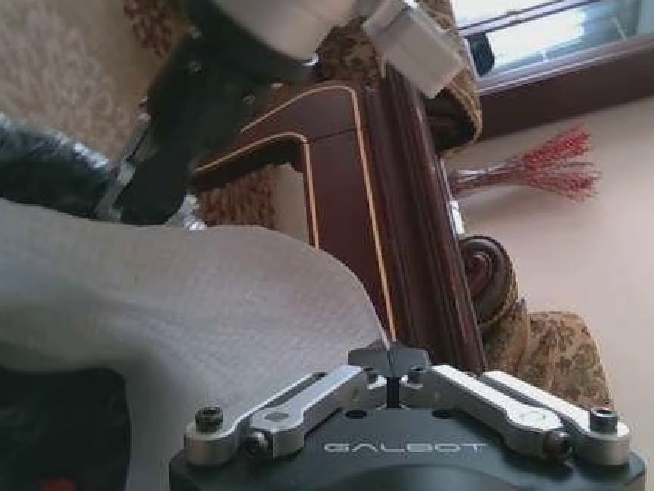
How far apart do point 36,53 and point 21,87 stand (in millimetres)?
76

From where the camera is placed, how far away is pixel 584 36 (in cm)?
296.5

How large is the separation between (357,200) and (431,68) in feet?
2.000

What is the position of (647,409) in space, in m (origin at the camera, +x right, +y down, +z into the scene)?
(1.384, 0.707, 2.482)

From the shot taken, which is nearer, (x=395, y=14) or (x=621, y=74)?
(x=395, y=14)

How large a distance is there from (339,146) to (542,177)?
89.92 inches

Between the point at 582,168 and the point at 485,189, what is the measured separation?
50.7 cm

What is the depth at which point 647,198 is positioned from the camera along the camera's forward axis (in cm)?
285.1

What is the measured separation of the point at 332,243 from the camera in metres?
0.862

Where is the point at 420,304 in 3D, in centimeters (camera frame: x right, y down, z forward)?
(12.5, 7.7, 78.1)

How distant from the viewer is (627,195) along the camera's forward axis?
2.890 m

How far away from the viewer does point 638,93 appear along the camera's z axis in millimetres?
3031

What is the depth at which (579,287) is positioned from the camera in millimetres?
2781

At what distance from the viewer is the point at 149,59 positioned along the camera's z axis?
1188mm

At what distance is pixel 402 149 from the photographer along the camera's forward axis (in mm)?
888

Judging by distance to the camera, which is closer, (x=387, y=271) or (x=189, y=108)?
(x=189, y=108)

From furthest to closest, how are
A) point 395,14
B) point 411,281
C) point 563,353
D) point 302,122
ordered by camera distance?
point 563,353, point 302,122, point 411,281, point 395,14
